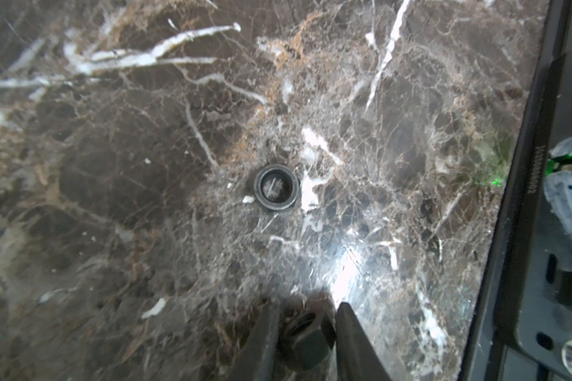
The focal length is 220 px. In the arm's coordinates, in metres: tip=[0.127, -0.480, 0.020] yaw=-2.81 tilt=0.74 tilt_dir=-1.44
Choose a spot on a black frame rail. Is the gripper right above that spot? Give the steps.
Black frame rail: pixel (522, 201)
Where the gripper would land: (305, 312)
Gap right in the picture ≈ 0.137 m
Gap up in the picture ≈ 0.052 m
Picture right, in the arm's axes = (cos(yaw), sin(yaw)) = (cos(-2.81), sin(-2.81)) = (-0.946, -0.326)
Picture up, in the arm's axes = (-sin(yaw), cos(yaw)) = (0.326, -0.946)
Move = gap right × picture right + gap up × picture up = 0.137 × (-0.946, -0.326) + 0.052 × (0.326, -0.946) = (-0.113, -0.094) m
New position = tip + move = (0.127, -0.480) + (-0.113, -0.094) = (0.014, -0.574) m
Distance to move = √((-0.113)² + (-0.094)²) = 0.147 m
Lined up (within 0.02 m)? 0.147 ≥ 0.02, so no
